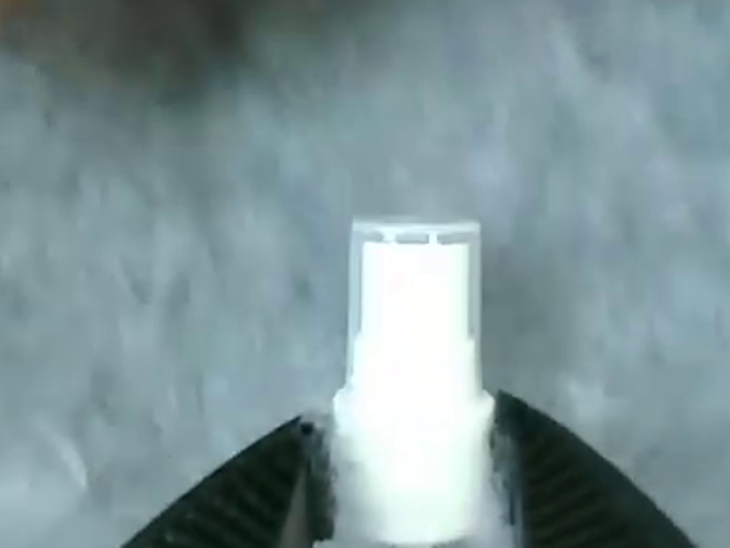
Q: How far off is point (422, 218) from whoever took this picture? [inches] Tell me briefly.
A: From the viewpoint of this photo, point (422, 218) is 5.3 inches away.
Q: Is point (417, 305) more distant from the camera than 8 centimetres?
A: Yes
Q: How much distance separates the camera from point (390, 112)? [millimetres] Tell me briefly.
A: From the viewpoint of this photo, point (390, 112) is 129 millimetres away.
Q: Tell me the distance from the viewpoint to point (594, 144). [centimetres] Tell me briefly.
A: Seen from the camera, point (594, 144) lies at a depth of 12.7 centimetres.
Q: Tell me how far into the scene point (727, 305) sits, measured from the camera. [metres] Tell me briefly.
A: Point (727, 305) is at a depth of 0.132 metres.
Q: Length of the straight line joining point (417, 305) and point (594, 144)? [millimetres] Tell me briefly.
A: The actual distance between point (417, 305) and point (594, 144) is close to 38 millimetres.
